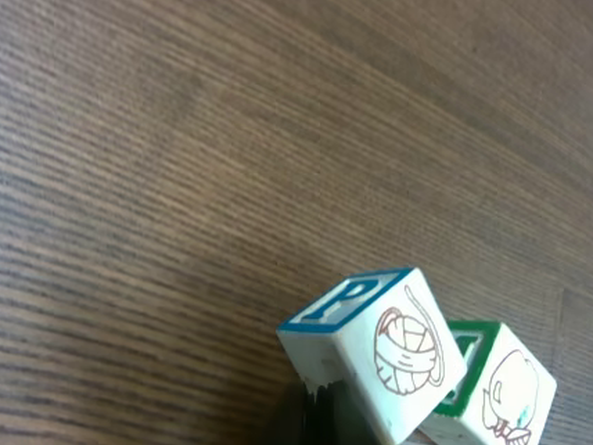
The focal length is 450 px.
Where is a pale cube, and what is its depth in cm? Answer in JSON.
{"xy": [367, 337], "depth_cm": 9.7}
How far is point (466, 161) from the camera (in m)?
0.165
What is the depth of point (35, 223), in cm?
9.3
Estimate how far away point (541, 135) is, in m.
0.191
